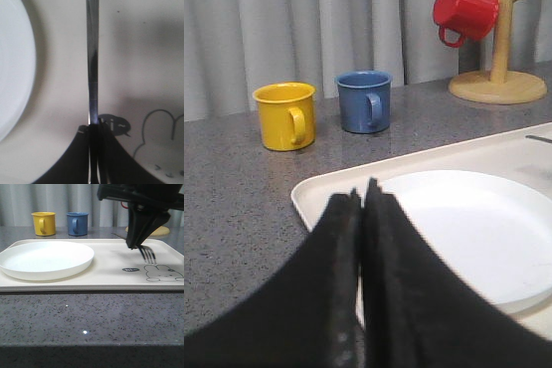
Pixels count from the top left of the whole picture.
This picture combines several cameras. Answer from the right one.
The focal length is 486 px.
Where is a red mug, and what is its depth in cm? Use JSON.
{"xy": [462, 10], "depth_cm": 68.9}
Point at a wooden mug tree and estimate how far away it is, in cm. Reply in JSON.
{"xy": [505, 0], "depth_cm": 73.5}
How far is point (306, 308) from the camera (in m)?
0.068
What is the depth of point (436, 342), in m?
0.061
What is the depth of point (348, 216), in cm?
10.6
